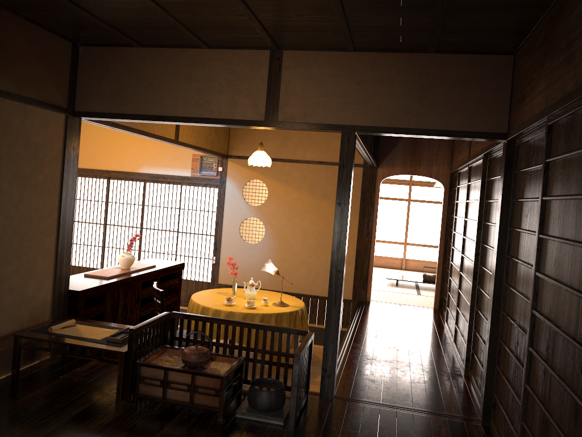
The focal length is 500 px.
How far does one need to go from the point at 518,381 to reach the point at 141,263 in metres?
4.45

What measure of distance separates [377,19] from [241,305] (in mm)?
3458

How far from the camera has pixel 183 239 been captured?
10101mm

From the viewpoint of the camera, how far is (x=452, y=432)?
338 cm

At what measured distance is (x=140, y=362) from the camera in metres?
3.37

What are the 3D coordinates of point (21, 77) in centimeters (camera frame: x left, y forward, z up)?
(194, 363, 91)

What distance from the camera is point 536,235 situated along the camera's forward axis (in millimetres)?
2601

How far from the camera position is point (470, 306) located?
4537mm

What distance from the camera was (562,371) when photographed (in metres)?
2.11

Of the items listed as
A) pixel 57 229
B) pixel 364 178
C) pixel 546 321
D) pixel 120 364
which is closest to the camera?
pixel 546 321

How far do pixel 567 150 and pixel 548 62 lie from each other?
62cm

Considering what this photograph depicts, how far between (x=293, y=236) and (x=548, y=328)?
5.57m

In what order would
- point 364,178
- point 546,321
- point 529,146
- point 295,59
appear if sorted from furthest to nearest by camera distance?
point 364,178 → point 295,59 → point 529,146 → point 546,321

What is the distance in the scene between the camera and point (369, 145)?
563 centimetres

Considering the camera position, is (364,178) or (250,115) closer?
(250,115)

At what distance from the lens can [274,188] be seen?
7.86m

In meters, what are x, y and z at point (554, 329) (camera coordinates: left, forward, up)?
(-1.15, 2.20, -0.55)

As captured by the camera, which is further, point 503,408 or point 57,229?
point 57,229

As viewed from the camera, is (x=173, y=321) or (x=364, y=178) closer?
(x=173, y=321)

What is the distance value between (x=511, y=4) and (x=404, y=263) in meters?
9.27

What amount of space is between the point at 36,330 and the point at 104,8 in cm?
236

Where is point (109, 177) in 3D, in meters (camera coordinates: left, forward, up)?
(3.07, 8.51, 0.44)

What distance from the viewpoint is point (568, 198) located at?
7.11 ft
